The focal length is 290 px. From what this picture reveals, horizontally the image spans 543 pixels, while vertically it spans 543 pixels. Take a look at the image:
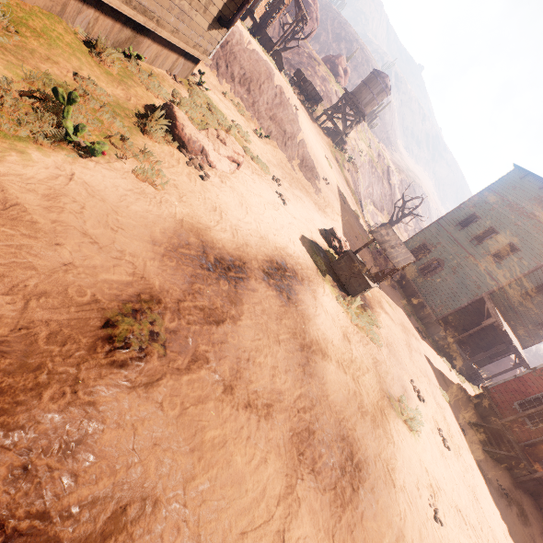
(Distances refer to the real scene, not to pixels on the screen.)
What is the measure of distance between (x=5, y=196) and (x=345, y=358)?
631 cm

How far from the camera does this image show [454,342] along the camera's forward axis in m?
18.9

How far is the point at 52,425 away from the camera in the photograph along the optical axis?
213 cm

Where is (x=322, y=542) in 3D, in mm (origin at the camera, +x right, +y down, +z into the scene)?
(572, 3014, 3214)

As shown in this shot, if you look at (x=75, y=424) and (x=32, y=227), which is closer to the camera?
(x=75, y=424)

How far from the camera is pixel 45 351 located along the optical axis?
2.37 m

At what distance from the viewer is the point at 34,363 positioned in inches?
89.5

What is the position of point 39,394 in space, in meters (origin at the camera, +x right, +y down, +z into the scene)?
(-1.70, 0.90, 2.18)

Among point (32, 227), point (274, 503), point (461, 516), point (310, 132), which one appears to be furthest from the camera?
point (310, 132)

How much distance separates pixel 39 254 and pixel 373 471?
545cm

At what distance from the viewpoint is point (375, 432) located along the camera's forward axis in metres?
5.52

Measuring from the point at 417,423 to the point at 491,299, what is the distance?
14.2 m

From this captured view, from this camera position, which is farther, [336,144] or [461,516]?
[336,144]

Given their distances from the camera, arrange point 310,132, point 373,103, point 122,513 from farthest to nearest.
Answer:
point 373,103 → point 310,132 → point 122,513

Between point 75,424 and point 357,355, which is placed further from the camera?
point 357,355

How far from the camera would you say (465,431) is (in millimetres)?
10983

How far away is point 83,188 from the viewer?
3.74m

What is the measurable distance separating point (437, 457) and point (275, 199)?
8.72 m

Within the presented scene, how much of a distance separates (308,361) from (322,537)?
252cm

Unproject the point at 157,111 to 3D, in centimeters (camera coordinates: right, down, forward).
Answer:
(-224, -316, 594)

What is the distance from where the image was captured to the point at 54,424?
7.03ft

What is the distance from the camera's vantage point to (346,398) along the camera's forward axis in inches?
221

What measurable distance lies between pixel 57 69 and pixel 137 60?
3.79 m
